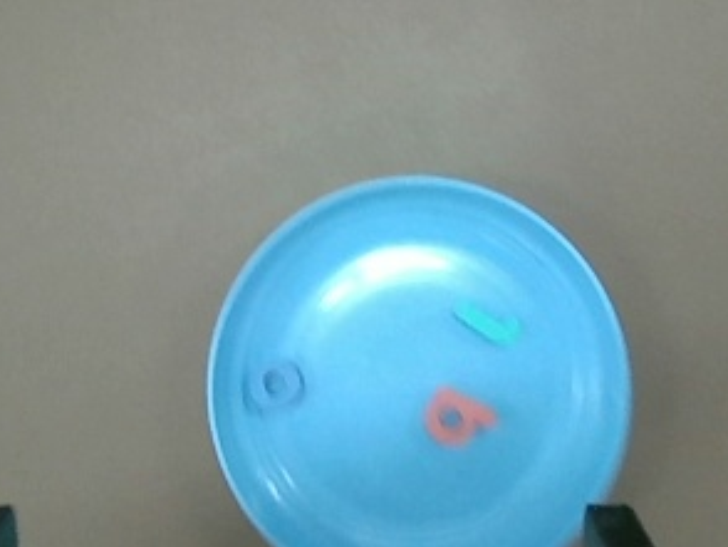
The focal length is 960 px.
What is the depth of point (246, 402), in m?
0.46
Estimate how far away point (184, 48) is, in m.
0.49
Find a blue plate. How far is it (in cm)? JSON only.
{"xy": [419, 382], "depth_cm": 46.5}
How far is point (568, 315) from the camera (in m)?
0.46
